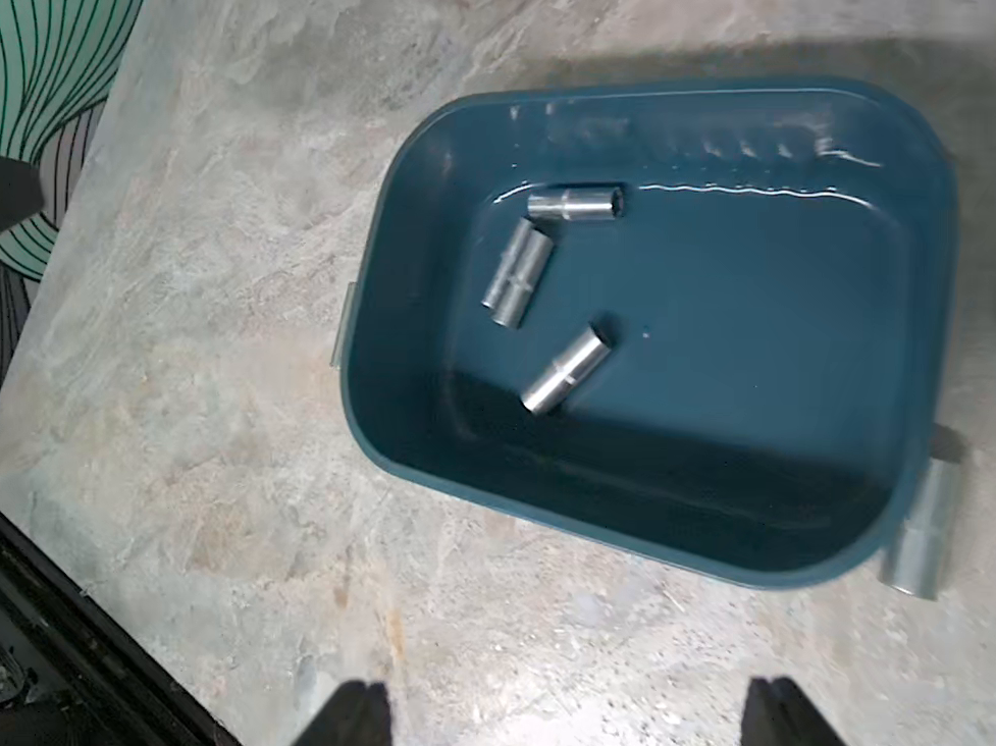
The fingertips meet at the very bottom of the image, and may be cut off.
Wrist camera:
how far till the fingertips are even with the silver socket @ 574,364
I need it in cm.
Roughly 21.0 cm.
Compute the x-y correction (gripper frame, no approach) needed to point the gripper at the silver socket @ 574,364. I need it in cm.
0.8 cm to the right and 6.7 cm down.
